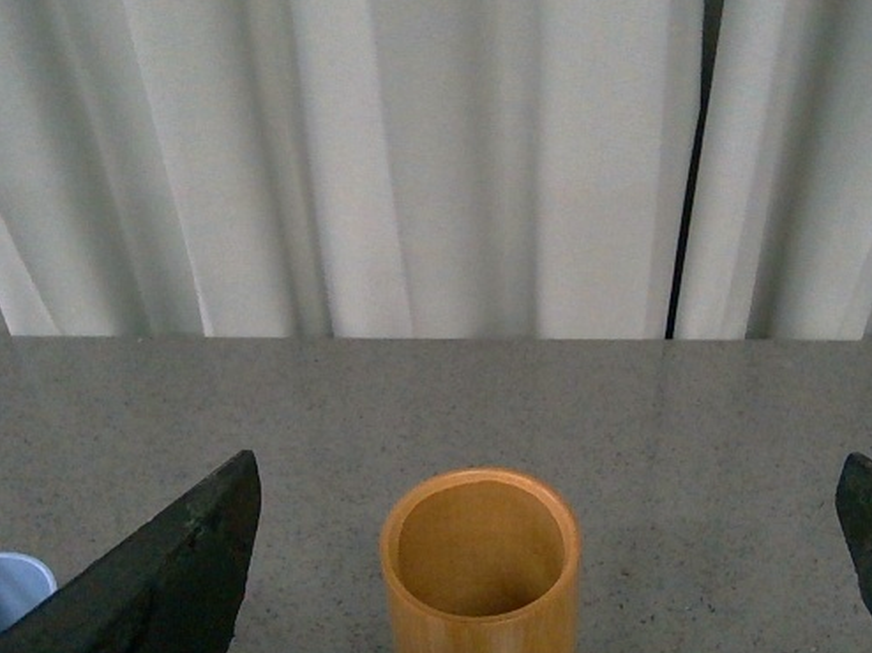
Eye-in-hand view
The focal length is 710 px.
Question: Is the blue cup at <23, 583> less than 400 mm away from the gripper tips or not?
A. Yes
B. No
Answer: A

